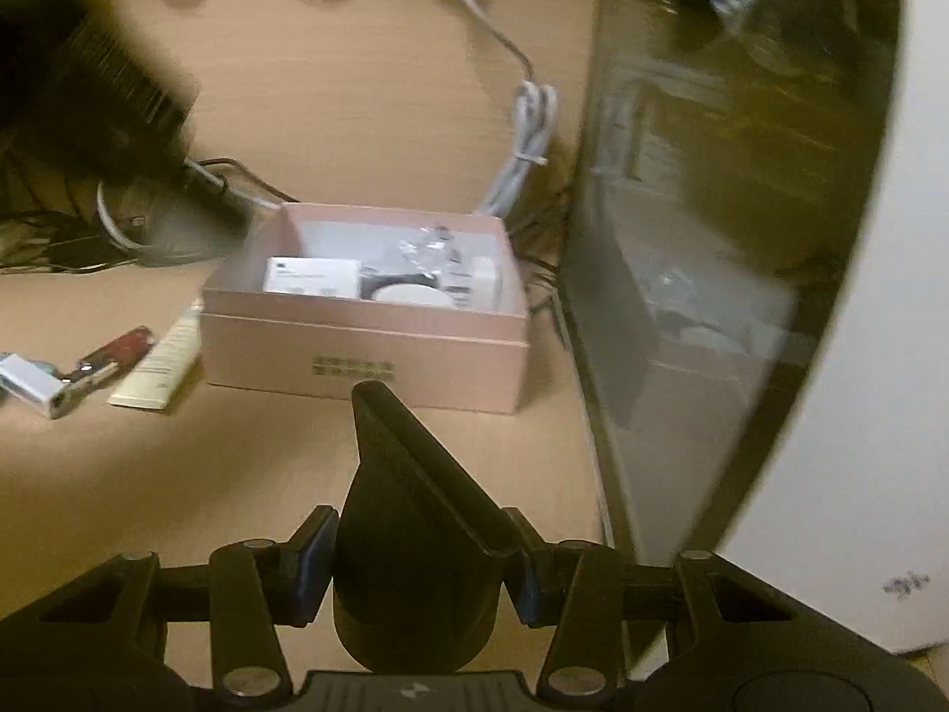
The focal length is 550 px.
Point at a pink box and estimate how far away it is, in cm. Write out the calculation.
Pixel: (260, 341)
Edge pixels: (203, 291), (528, 317)
Apparent size = √((528 - 203)² + (317 - 291)²) = 326 px
Real size ≈ 19.3 cm
Depth = focal length · real size / apparent size = 550 · 19.3 / 326 = 32.6 cm
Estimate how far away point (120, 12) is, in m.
0.425
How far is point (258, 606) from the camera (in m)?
0.075
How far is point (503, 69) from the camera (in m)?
0.443
